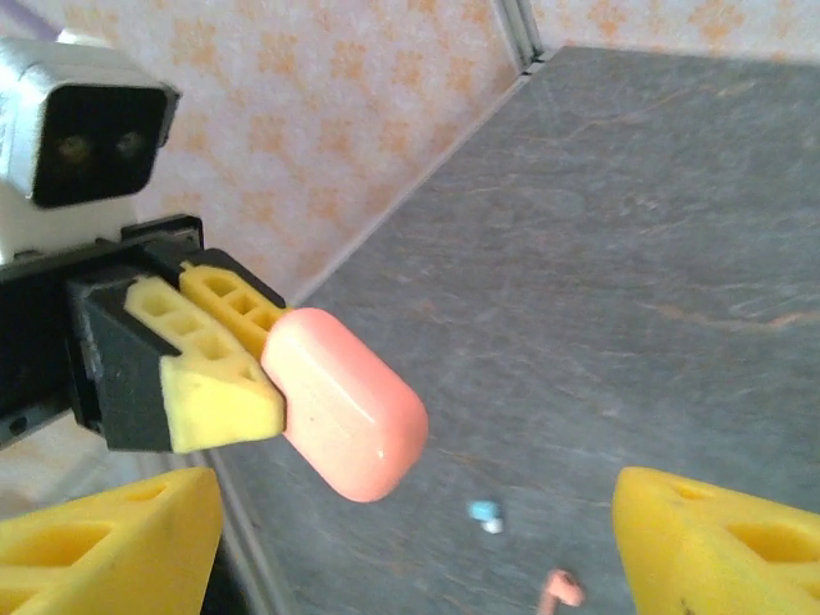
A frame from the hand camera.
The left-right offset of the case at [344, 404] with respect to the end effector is 0.020 m to the left.
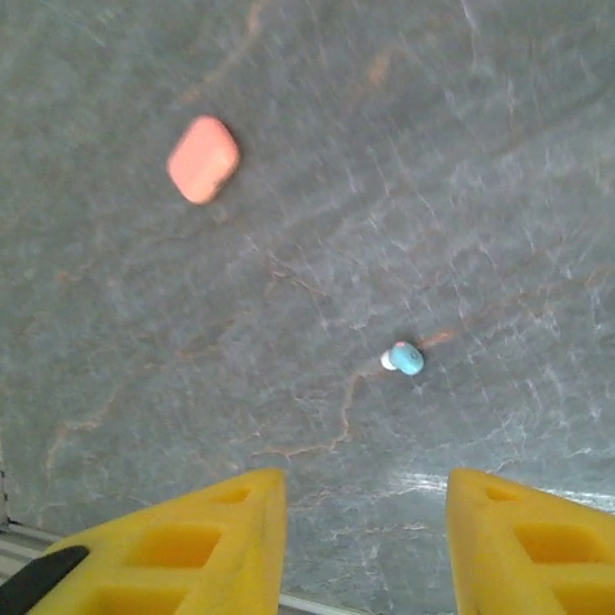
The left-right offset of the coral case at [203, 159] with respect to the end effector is 0.118 m to the left.
